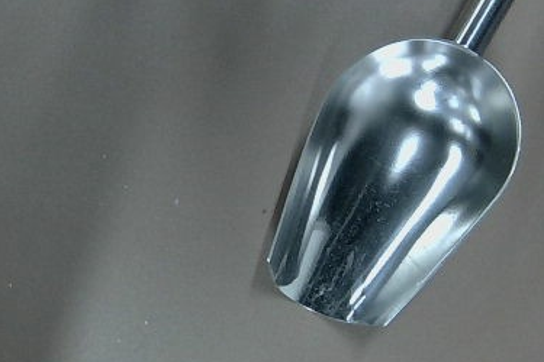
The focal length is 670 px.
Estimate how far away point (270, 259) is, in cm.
34.3
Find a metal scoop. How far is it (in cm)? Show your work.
Location: (411, 148)
Edge pixels: (385, 46), (515, 157)
Size in pixels = sqrt((515 - 385)^2 + (157 - 46)^2) = 171 px
Physical size: about 8.2 cm
Distance = focal length * physical size / size in pixels = 670 * 8.2 / 171 = 32.1 cm
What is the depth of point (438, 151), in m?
0.327
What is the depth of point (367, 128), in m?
0.328
